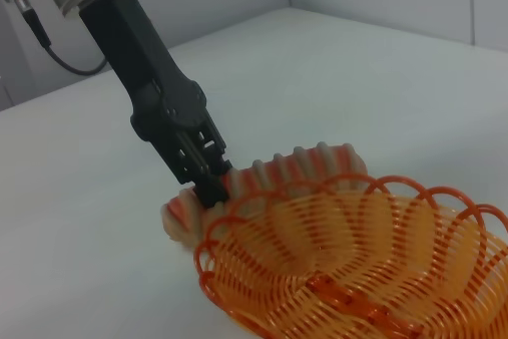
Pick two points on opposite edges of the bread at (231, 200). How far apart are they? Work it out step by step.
Physical size ~ 14.4 cm
Opposite edges: (164, 229), (352, 148)
Size in pixels = sqrt((352 - 164)**2 + (229 - 148)**2) = 205 px
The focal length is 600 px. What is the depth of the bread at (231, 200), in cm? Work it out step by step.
Distance = focal length * physical size / size in pixels = 600 * 14.4 / 205 = 42.1 cm
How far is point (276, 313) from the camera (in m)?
0.339
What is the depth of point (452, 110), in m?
0.534
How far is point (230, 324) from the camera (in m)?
0.360
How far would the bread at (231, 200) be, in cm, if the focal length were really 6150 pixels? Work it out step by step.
Distance = focal length * physical size / size in pixels = 6150 * 14.4 / 205 = 432.0 cm
